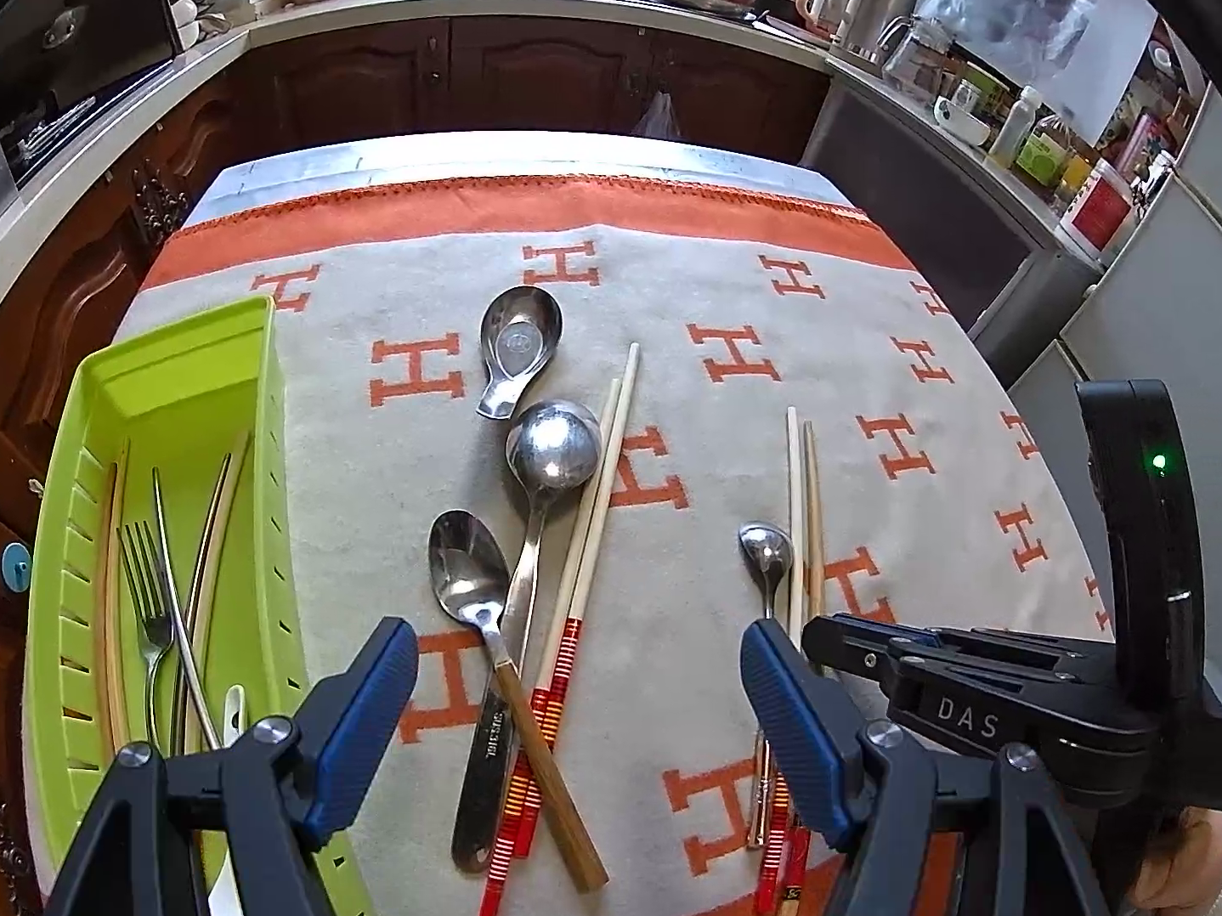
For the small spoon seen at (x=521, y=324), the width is 3.5 centimeters.
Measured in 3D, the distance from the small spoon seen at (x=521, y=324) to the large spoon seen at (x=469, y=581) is 13.9 centimeters.
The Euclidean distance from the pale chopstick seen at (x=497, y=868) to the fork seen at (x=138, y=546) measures 20.1 centimeters.
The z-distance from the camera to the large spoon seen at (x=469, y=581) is 18.9 centimeters.
